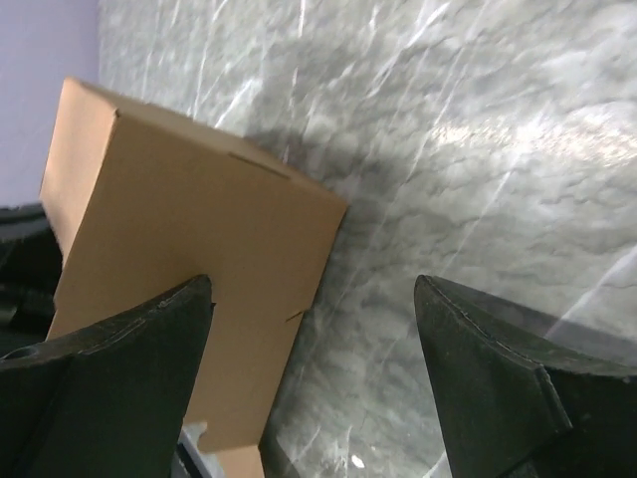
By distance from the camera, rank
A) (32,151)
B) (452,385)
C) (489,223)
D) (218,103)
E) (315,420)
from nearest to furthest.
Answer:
(452,385) < (489,223) < (315,420) < (218,103) < (32,151)

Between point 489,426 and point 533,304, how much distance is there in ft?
0.175

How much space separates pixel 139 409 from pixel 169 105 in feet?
1.048

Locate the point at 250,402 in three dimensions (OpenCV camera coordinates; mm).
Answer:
(-41, 90, 212)

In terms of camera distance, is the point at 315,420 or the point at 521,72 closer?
the point at 521,72

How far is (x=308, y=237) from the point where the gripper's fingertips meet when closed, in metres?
0.031

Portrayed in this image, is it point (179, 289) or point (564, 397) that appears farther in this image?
point (179, 289)

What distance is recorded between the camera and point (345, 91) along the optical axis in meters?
0.179

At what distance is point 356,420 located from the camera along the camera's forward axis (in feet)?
0.604

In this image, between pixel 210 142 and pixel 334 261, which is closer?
pixel 210 142

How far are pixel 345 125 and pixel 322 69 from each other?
0.111 ft

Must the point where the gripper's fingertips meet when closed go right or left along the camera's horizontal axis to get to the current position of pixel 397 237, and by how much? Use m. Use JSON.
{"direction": "right", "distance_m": 0.035}

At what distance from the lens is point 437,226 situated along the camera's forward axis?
14.6 cm

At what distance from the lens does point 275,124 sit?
0.736 ft

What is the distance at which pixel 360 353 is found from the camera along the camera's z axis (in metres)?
0.180

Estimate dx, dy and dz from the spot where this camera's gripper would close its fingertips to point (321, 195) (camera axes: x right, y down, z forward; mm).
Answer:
(4, -36, 19)

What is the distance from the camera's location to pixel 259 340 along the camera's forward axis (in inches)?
7.47

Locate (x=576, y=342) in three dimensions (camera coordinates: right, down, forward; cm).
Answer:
(7.2, 3.0, 11.2)

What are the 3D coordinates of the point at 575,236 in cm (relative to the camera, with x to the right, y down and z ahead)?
(7.1, 0.0, 11.1)

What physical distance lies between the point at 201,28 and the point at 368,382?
276 mm

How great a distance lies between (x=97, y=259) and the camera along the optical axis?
0.121 metres

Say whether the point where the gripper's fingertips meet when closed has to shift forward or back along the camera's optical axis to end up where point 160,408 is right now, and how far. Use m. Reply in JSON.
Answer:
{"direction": "back", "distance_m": 0.046}

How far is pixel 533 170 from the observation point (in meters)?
0.119

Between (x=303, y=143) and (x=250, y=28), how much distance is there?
9.4 centimetres

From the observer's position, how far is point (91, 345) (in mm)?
81

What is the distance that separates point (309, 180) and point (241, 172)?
0.175ft

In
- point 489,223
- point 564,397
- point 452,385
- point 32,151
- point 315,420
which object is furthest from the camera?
point 32,151
